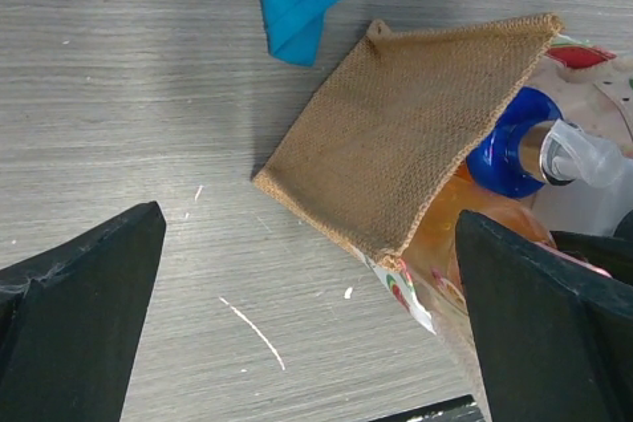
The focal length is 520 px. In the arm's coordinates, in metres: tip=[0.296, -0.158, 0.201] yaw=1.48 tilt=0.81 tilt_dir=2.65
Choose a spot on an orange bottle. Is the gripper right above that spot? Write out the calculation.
Orange bottle: at (431, 255)
Spot straight below the gripper: (195, 141)
Error right in the picture ~ 0.072 m
Error up in the picture ~ -0.034 m
Picture right, in the arm's axes = (cos(yaw), sin(yaw)) = (cos(1.48), sin(1.48)) = (0.091, 0.996)
Picture up, in the arm's axes = (-sin(yaw), cos(yaw)) = (-0.996, 0.091)
Move = error right * picture right + error up * picture up = 0.072 * (0.091, 0.996) + (-0.034) * (-0.996, 0.091) = (0.040, 0.069) m
Target = tip + move = (0.296, -0.158) + (0.040, 0.069) = (0.336, -0.089) m
Distance to move = sqrt(0.040**2 + 0.069**2) = 0.080 m
Lined up (within 0.02 m)? 0.080 >= 0.02, so no
